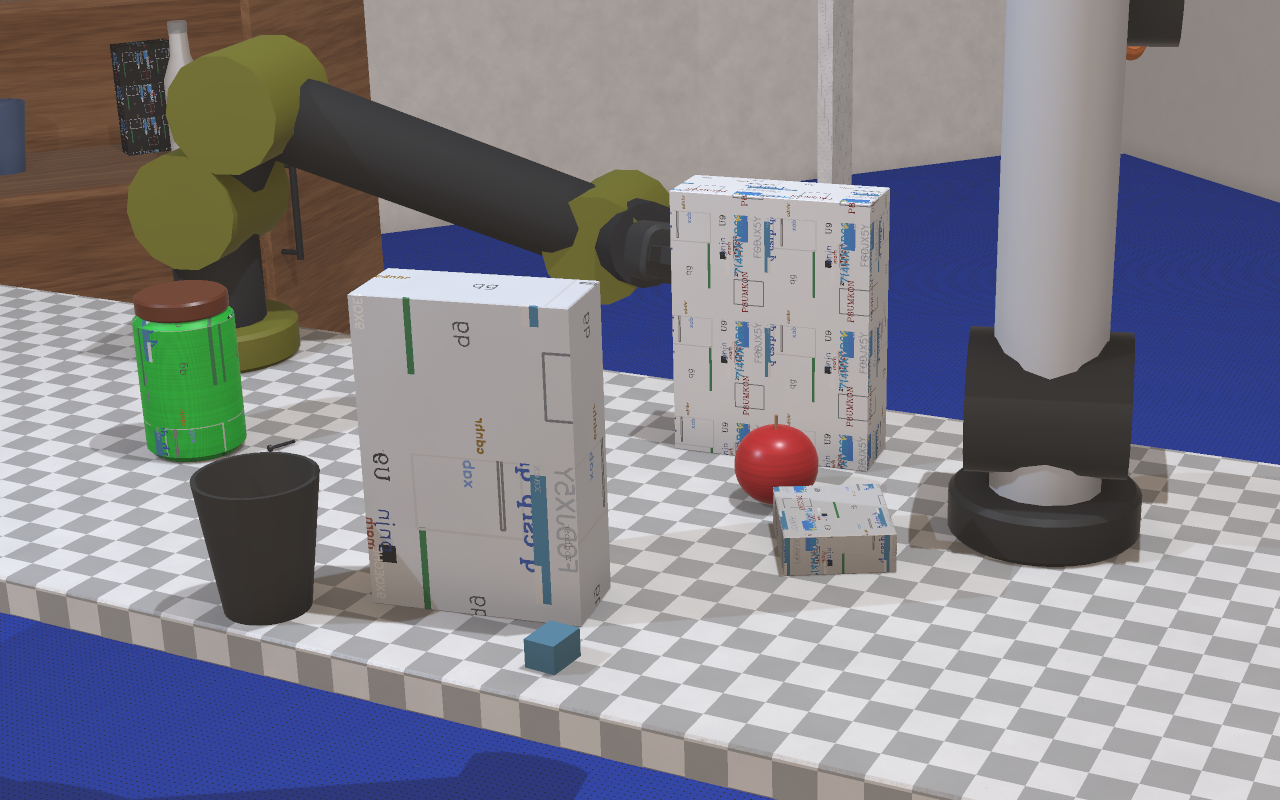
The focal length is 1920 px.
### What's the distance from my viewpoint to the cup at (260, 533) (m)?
1.23m

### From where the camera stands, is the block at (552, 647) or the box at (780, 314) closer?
The block

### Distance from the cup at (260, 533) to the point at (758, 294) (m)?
0.44m

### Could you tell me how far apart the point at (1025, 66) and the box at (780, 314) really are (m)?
0.31m

